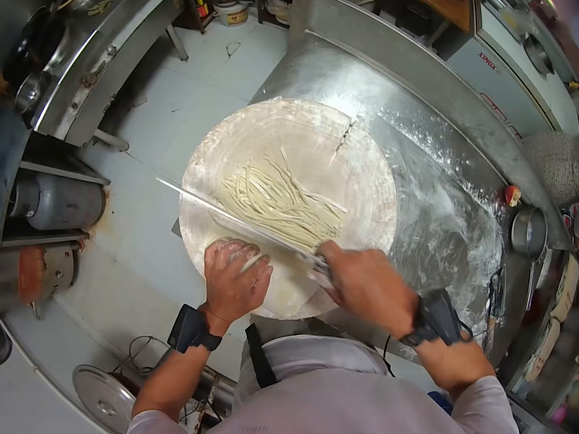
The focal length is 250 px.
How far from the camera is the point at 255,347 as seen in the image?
1.548 ft

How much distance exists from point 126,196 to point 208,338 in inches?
50.02

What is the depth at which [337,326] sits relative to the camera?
518 mm

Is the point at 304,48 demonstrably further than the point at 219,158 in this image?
Yes

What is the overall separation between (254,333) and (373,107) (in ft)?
1.99

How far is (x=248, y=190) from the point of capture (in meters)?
0.38

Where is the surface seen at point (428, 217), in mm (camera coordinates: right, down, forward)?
(336, 3, 534)

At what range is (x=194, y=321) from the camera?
0.31m

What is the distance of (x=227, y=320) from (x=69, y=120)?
0.99m

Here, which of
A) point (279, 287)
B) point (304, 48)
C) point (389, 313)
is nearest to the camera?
point (389, 313)

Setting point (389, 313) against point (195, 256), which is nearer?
point (389, 313)

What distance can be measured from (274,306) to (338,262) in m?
0.17

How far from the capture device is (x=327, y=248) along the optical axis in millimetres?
276

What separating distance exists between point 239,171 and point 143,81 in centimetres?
144.4

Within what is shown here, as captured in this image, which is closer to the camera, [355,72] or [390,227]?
[390,227]

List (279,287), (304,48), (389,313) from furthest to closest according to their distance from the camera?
(304,48) → (279,287) → (389,313)

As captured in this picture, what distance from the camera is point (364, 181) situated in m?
0.41

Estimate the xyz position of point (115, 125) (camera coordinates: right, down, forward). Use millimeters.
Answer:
(-1082, -584, 1213)

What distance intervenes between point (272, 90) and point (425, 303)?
0.50 meters

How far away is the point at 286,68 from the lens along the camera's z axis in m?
0.51

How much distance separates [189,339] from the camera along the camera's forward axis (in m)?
0.30

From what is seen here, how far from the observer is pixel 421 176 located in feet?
1.74

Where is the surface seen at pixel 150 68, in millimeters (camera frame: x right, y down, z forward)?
(-894, -985, 1237)
